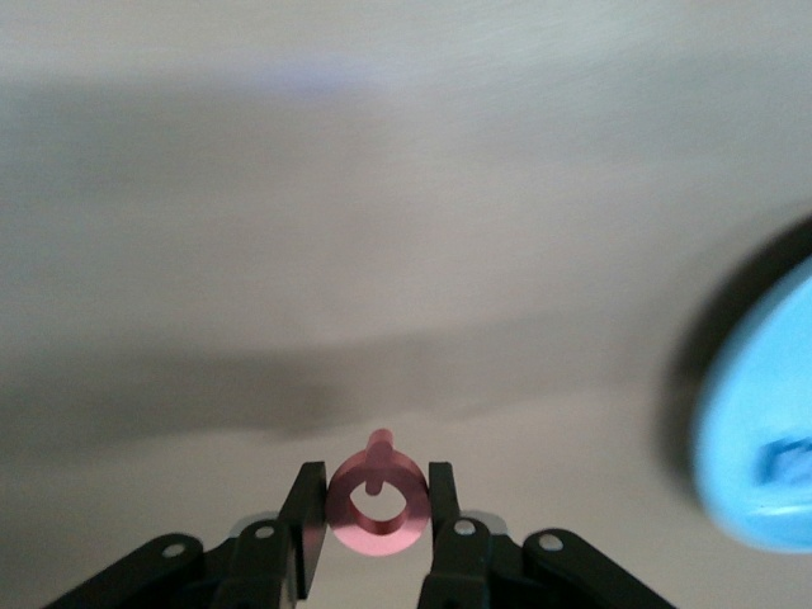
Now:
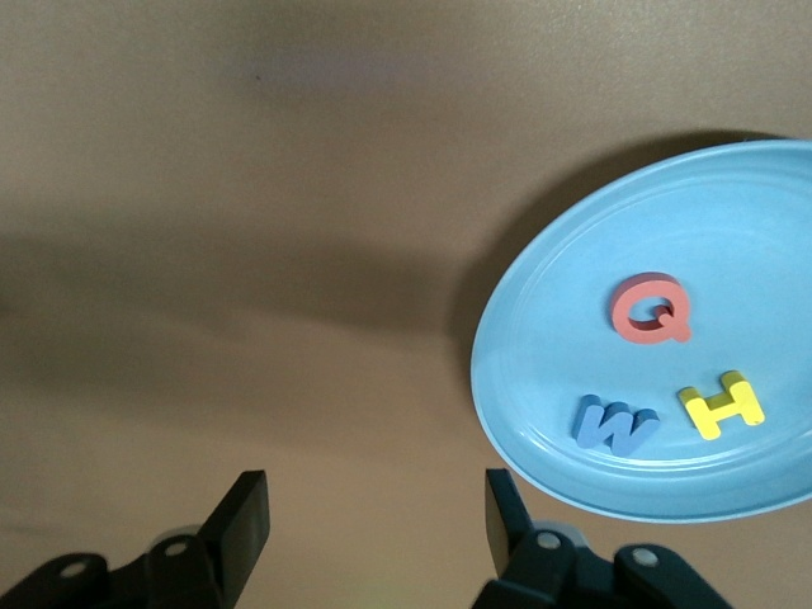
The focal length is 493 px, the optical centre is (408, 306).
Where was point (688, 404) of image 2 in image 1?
out of view
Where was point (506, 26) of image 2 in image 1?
[704, 148]
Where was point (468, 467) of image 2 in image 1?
[666, 541]
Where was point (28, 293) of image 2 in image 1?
[200, 511]
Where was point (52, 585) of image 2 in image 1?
on the gripper
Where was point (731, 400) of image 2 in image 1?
out of view
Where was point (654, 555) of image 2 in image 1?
on the gripper
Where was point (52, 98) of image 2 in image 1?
[255, 299]
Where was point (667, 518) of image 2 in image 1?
out of view
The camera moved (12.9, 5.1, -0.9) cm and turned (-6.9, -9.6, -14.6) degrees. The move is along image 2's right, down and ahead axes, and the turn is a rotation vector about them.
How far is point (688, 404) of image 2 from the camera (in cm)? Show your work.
Match in image 1: out of view, so can't triangulate
Depth ≈ 23.4 cm
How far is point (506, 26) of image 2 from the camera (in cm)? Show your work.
Match in image 1: (704, 148)
Lens distortion: small
Corrected for the turn = (704, 148) rotated by (6.9, 9.6, 14.6) degrees = (892, 161)
Parallax in x = 892 - 506 = 386 px
Pixels from centre = 892 - 408 = 484 px
Depth = (focal length × move right - pixels from centre × move ahead) / parallax = (493 × 12.9 - 484 × (-0.9)) / 386 = (6359.7 - (-435.6)) / 386 = 6795.3 / 386 = 17.6 cm
